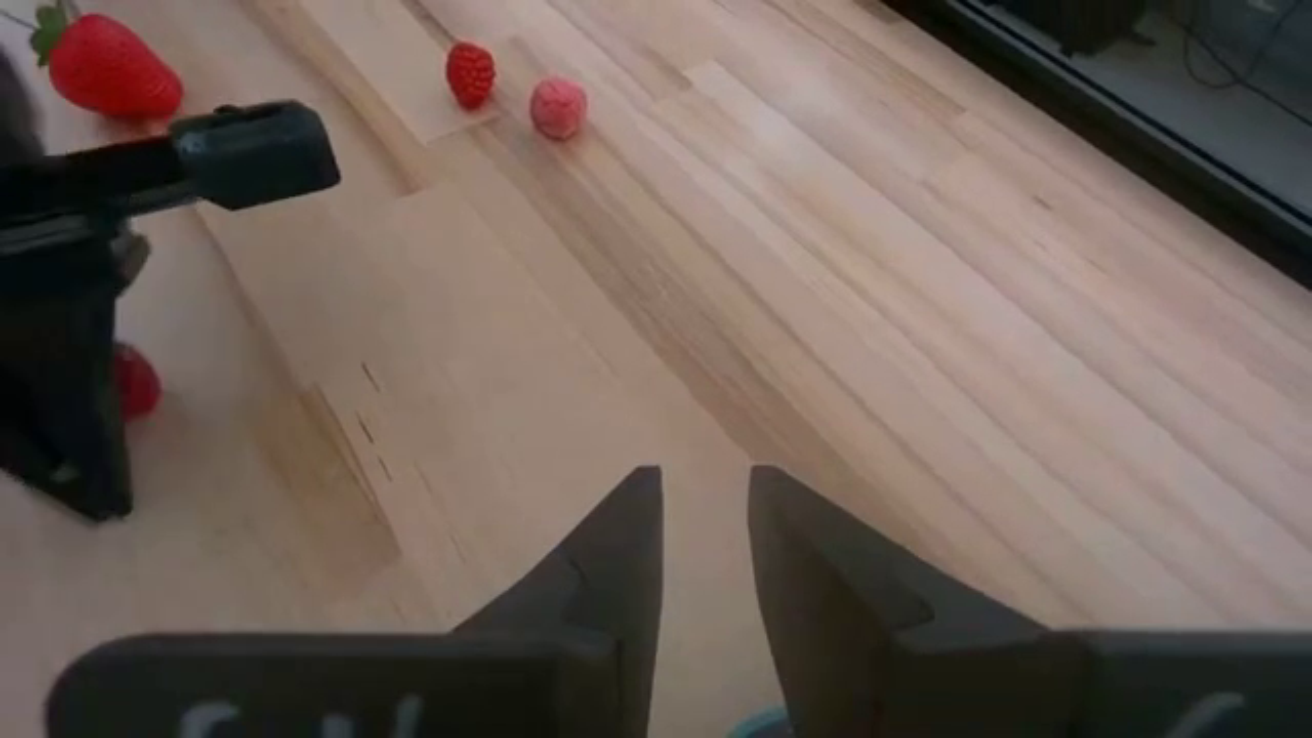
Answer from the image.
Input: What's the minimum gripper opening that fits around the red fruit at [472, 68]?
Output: 2.3 cm
